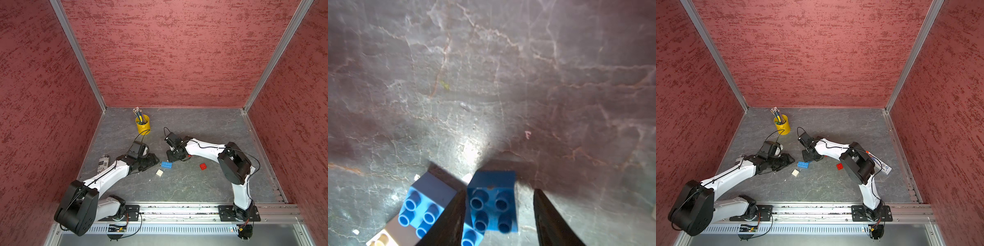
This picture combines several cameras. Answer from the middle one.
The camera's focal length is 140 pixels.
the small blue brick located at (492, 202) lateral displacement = left: 0.004 metres
